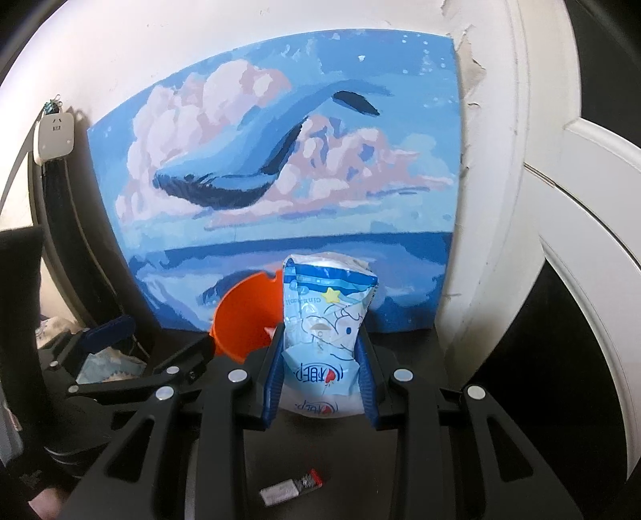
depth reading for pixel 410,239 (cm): 27
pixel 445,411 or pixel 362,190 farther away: pixel 362,190
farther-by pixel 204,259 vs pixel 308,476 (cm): 11
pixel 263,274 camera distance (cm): 28
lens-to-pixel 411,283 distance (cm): 30
